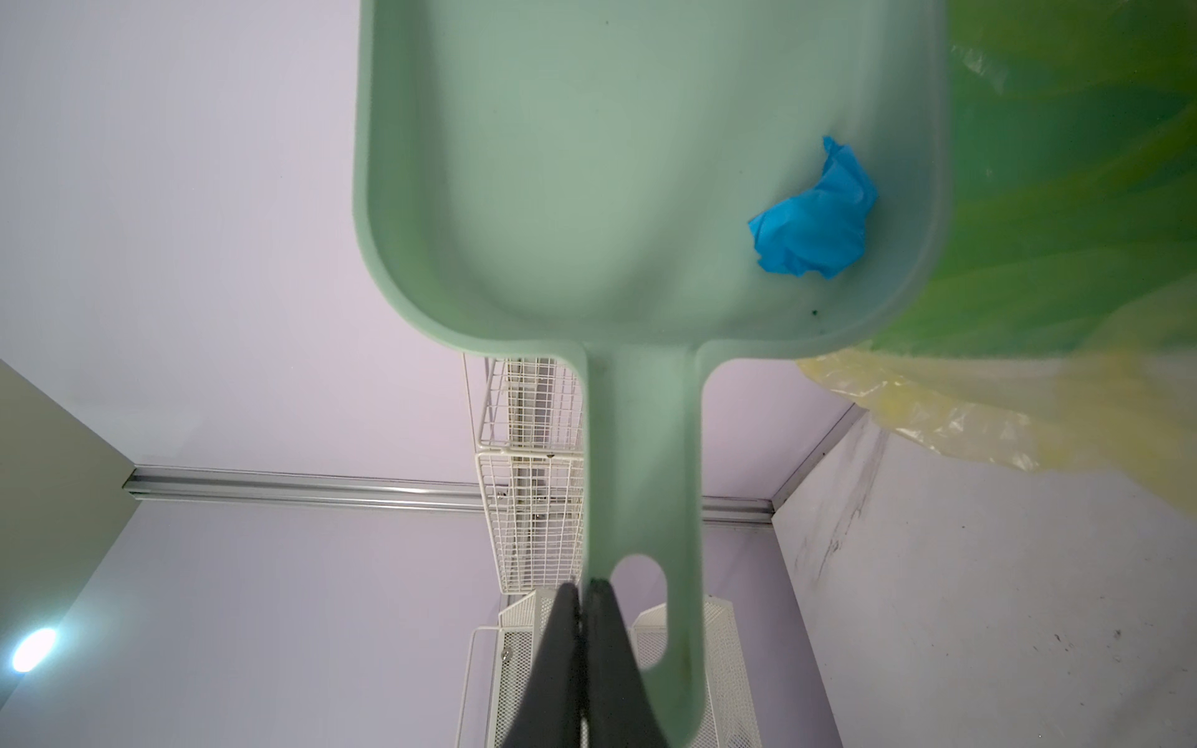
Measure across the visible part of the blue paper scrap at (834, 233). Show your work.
Real size ≈ 2.3 cm
Edge pixels: (793, 196), (860, 256)
Apparent size = √((860 - 793)² + (256 - 196)²) = 90 px
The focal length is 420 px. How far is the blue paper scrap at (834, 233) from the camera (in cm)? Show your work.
Depth = focal length · real size / apparent size = 420 · 2.3 / 90 = 10.7 cm
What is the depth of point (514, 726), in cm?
6.1
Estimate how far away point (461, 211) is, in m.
0.134
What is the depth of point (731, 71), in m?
0.131
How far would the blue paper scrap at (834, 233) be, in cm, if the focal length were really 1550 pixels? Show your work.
Depth = focal length · real size / apparent size = 1550 · 2.3 / 90 = 39.6 cm
